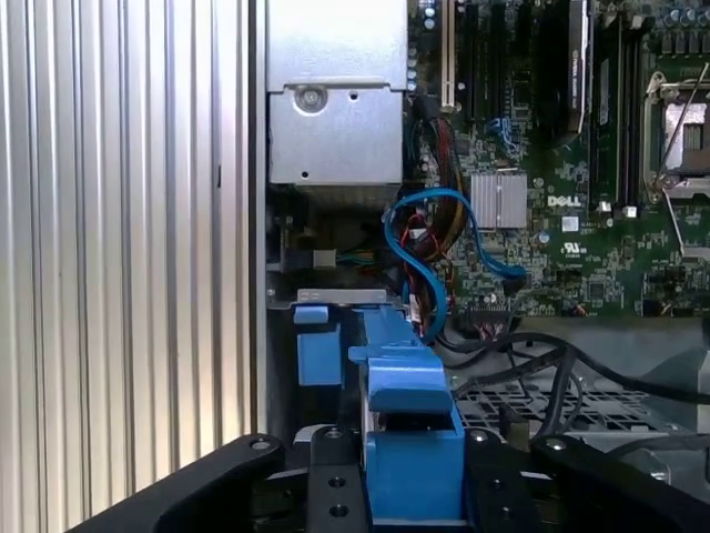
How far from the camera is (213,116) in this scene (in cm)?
37.1

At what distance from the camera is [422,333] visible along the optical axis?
289mm

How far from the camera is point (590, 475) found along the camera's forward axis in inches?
3.65

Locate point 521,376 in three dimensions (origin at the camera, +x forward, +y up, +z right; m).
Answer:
(0.362, -0.086, 0.139)

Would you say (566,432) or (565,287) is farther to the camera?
(565,287)

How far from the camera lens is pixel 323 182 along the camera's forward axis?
0.206 m

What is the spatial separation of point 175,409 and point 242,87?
11.06 inches

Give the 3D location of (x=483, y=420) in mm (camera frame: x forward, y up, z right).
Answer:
(297, -100, 87)

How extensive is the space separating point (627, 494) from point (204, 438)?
357 mm

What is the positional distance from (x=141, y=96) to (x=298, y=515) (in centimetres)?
37.7

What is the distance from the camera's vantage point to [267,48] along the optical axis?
7.93 inches

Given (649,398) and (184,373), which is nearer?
(649,398)

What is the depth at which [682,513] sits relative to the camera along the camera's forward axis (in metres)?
0.079

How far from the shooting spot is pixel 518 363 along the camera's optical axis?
36.3 cm

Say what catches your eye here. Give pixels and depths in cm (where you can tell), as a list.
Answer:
- bright blue carrier [412, 443]: 10.3 cm
- loose blue disk wire [474, 225]

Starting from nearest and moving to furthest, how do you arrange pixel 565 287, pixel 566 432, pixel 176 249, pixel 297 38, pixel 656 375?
pixel 297 38 < pixel 566 432 < pixel 656 375 < pixel 565 287 < pixel 176 249

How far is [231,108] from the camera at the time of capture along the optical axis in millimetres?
371

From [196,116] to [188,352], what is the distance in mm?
202
